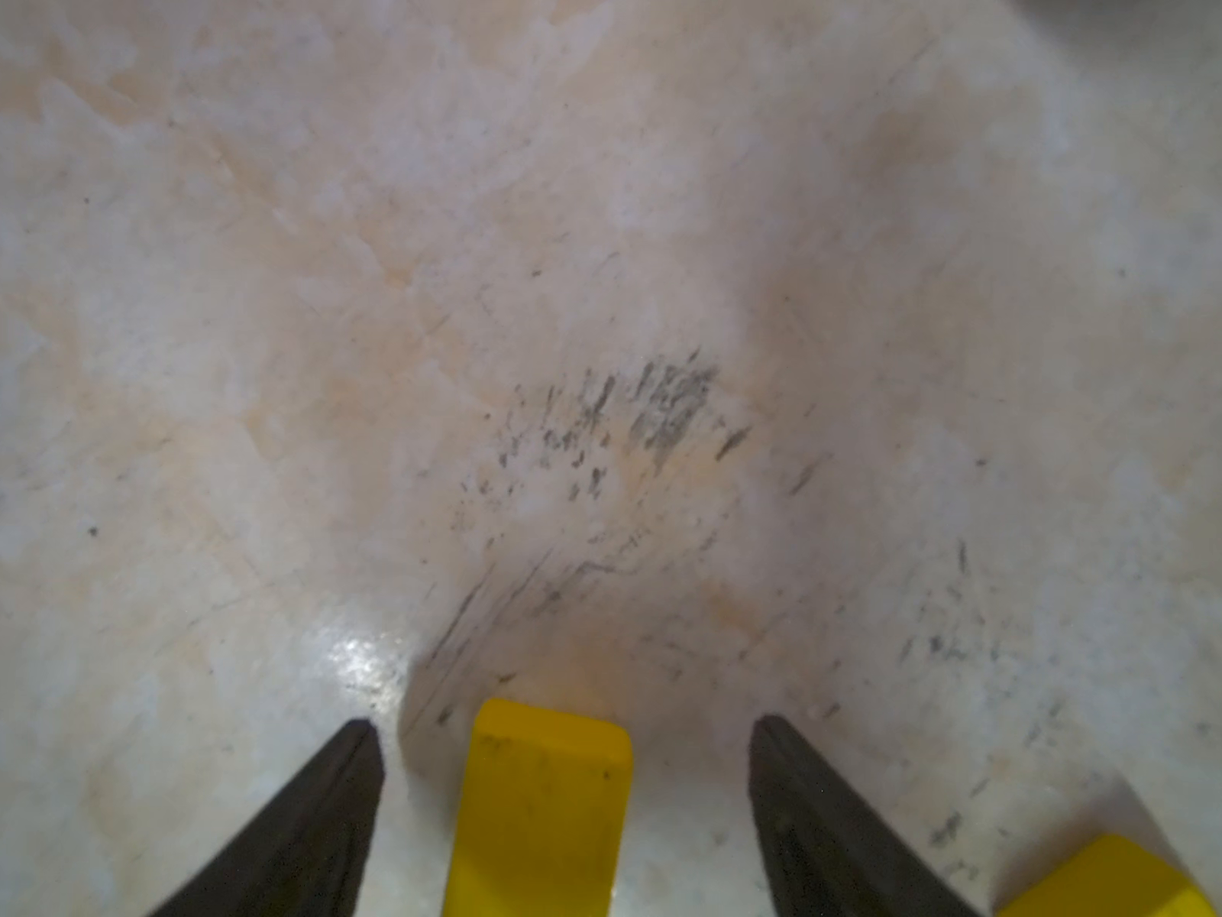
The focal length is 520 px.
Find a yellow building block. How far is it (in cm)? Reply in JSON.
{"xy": [550, 766], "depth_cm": 9.2}
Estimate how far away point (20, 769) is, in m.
0.11
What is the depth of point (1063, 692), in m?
0.10
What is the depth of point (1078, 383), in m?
0.11
